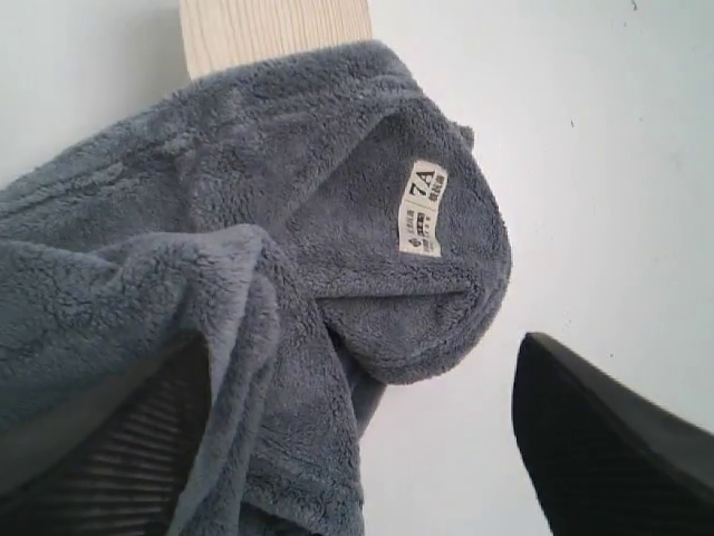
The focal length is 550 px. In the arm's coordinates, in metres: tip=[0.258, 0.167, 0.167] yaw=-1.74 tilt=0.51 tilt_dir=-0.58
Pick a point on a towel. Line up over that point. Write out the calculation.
Towel: at (296, 212)
Going straight down, the gripper lands at: (299, 355)
Error right in the image ≈ 0.000 m
Error up in the image ≈ 0.061 m
Image right, in the arm's axes = (cos(yaw), sin(yaw)) = (cos(-1.74), sin(-1.74)) = (-0.168, -0.986)
Image up, in the arm's axes = (-sin(yaw), cos(yaw)) = (0.986, -0.168)
Move = error right × image right + error up × image up = 0.000 × (-0.168, -0.986) + 0.061 × (0.986, -0.168) = (0.060, -0.010) m
Target = tip + move = (0.258, 0.167) + (0.060, -0.010) = (0.318, 0.157) m
Length of the move = √(0.060² + (-0.010)²) = 0.061 m
Lined up already (within 0.02 m)? 0.061 ≥ 0.02, so no
